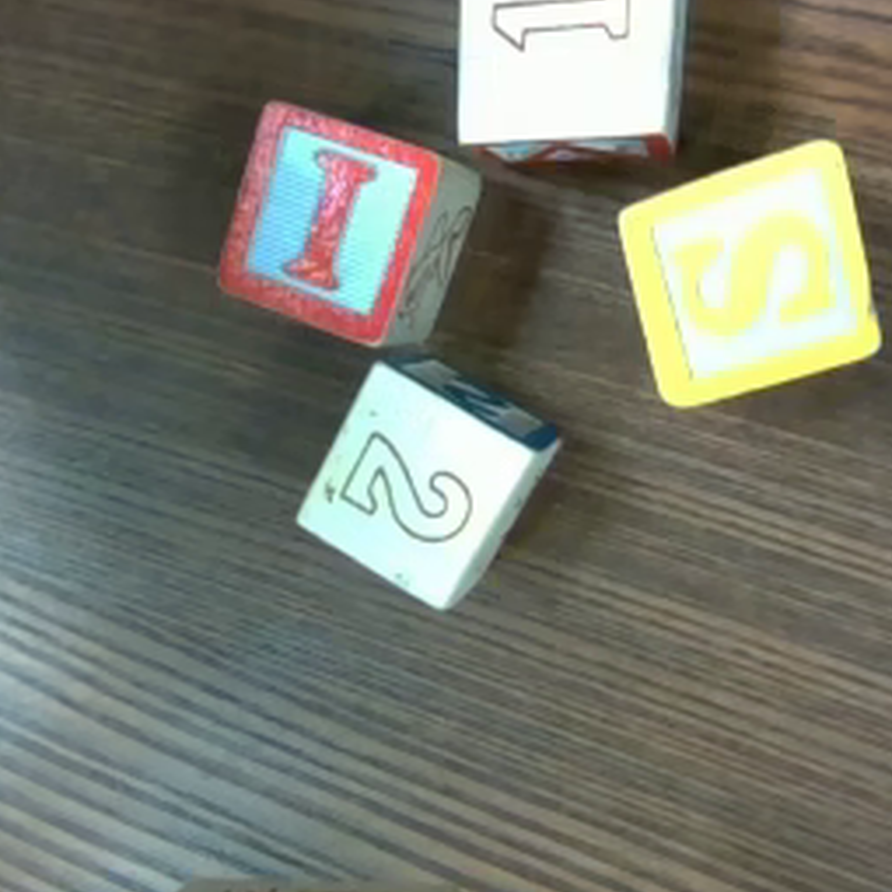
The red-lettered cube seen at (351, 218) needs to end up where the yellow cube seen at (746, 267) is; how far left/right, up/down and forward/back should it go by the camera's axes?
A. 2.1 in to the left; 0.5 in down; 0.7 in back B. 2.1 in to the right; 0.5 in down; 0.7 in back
B
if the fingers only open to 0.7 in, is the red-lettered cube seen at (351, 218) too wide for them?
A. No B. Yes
B
